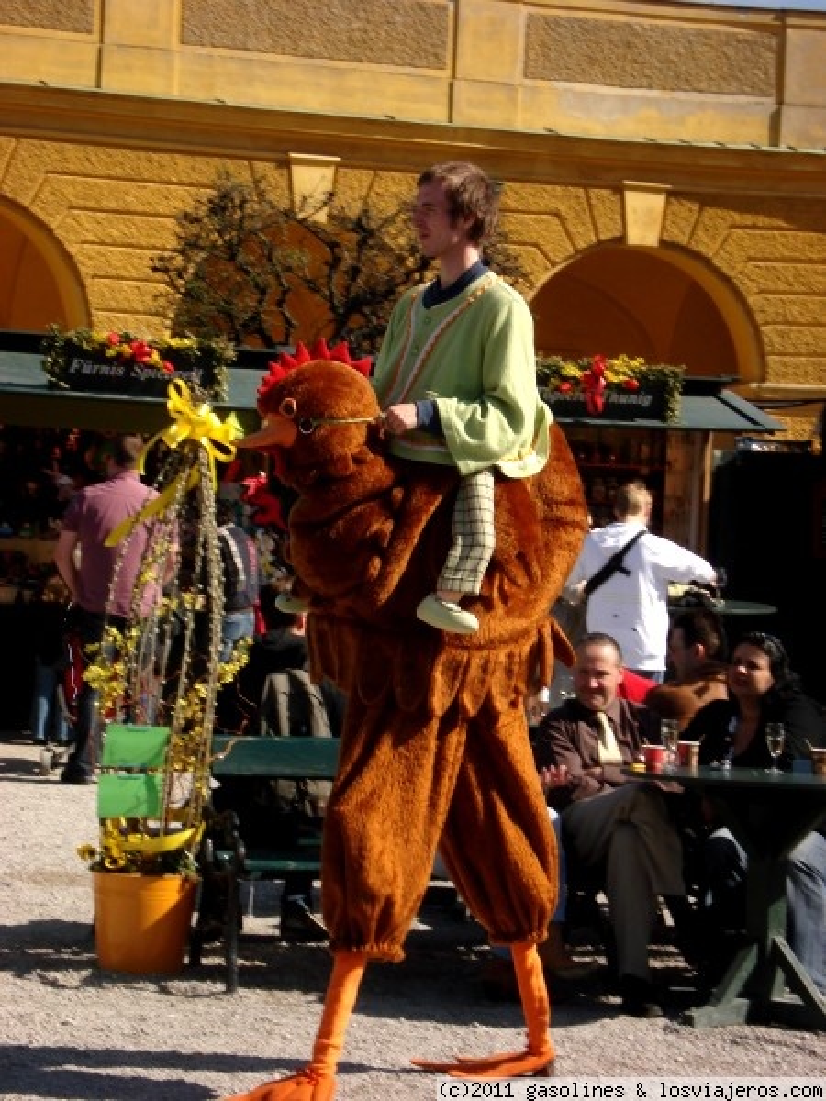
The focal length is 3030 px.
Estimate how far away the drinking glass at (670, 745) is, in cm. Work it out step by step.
Endpoints: (669, 719), (669, 764)
Real span ≈ 14.7 cm
Apparent span = 764 - 719 = 45 px
Depth = focal length × real span / apparent span = 3030 × 14.7 / 45 = 989.8 cm
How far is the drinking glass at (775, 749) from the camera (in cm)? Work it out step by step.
Endpoints: (775, 723), (775, 769)
Real span ≈ 14.9 cm
Apparent span = 769 - 723 = 46 px
Depth = focal length × real span / apparent span = 3030 × 14.9 / 46 = 981.5 cm
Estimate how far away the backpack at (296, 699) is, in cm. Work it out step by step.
Endpoints: (259, 713), (328, 713)
Real span ≈ 26.2 cm
Apparent span = 328 - 259 = 69 px
Depth = focal length × real span / apparent span = 3030 × 26.2 / 69 = 1150.5 cm
